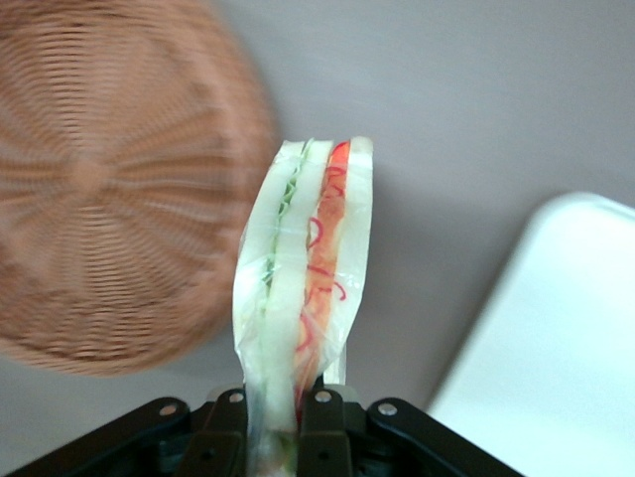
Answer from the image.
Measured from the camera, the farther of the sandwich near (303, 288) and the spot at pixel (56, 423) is the spot at pixel (56, 423).
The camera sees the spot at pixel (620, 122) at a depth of 25.1 cm.
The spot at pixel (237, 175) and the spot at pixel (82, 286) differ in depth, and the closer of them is the spot at pixel (237, 175).
